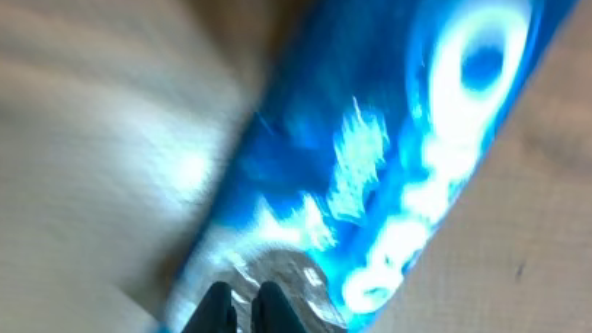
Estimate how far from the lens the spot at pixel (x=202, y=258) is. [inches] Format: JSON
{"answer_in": 5.0}
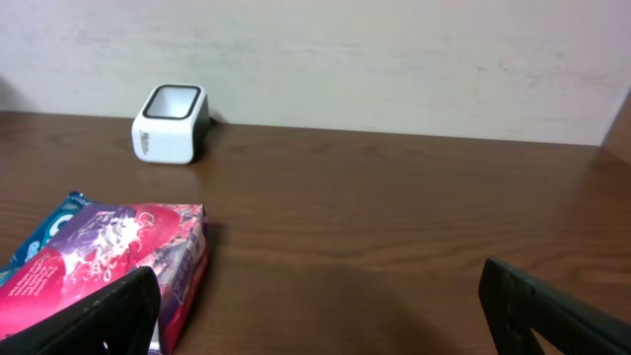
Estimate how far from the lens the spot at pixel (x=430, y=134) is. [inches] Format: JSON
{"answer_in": 23.8}
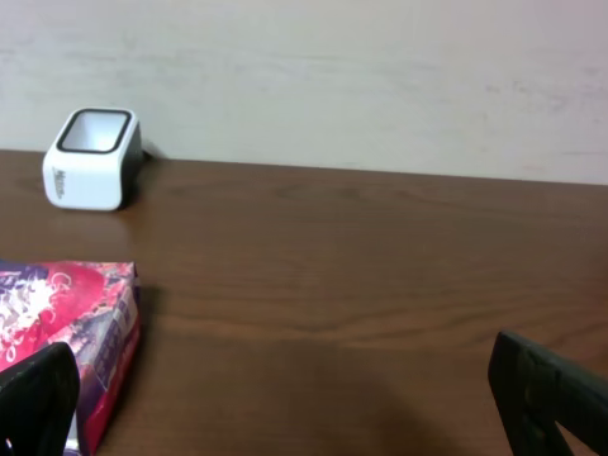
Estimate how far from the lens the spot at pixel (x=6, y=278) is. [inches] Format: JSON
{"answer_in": 10.5}
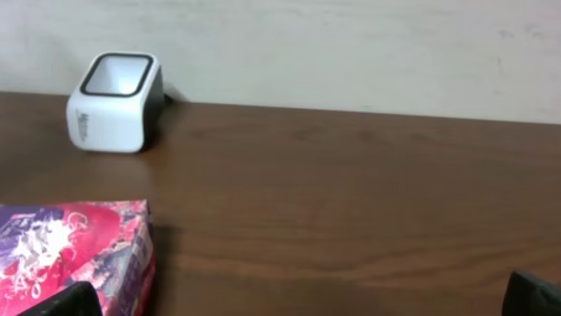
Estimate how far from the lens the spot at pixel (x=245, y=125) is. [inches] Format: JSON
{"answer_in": 21.7}
